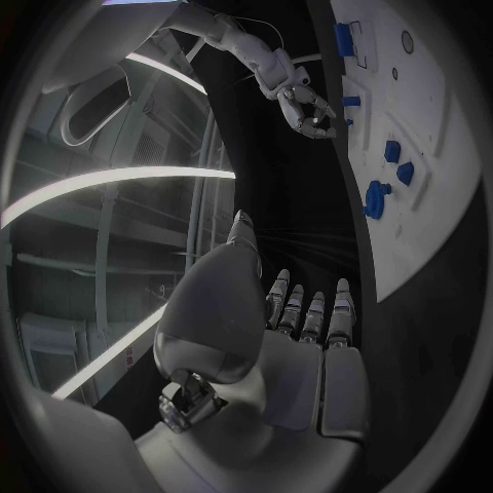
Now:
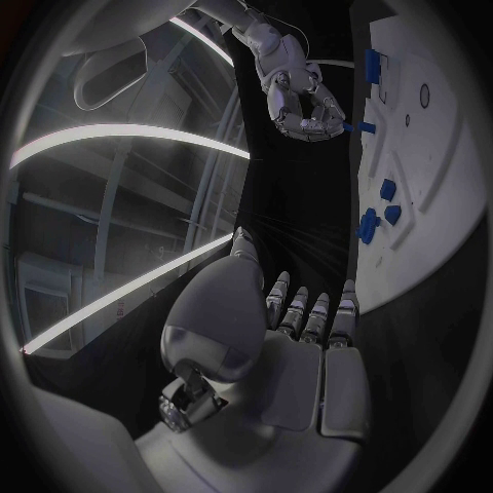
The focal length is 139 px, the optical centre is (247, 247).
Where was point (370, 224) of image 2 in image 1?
[378, 196]
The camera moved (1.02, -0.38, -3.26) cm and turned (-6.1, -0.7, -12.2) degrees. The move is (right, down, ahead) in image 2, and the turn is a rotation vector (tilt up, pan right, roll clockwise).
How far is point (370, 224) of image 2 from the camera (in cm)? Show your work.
In image 1: (378, 196)
Lens distortion: too large to triangulate
Estimated depth ≈ 18.0 cm
